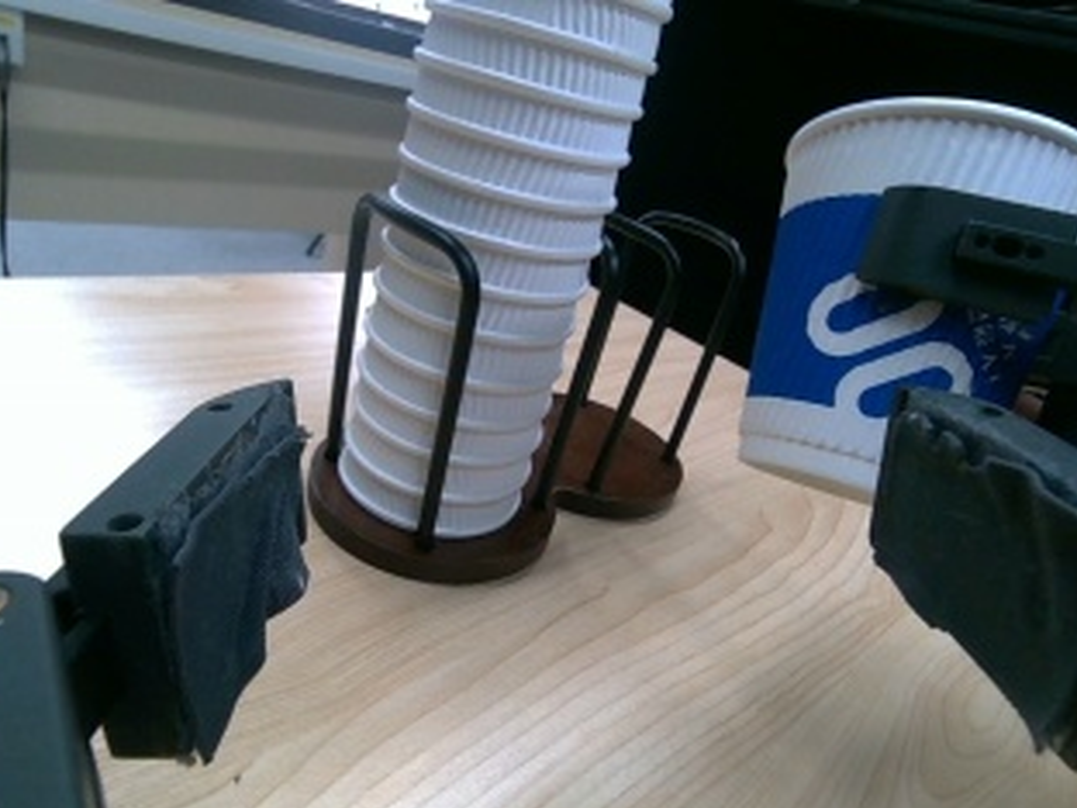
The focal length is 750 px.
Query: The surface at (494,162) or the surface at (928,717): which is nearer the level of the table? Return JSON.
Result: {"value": "surface at (928,717)"}
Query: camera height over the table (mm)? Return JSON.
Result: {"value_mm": 189}
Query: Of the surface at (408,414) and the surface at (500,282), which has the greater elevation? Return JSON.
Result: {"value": "surface at (500,282)"}
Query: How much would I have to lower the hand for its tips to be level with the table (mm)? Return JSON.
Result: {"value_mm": 140}
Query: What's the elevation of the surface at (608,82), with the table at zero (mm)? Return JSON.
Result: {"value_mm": 182}
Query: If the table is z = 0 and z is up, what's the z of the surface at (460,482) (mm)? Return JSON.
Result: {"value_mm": 37}
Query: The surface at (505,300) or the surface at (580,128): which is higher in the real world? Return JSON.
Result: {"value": "surface at (580,128)"}
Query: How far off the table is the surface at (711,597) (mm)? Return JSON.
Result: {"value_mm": 0}
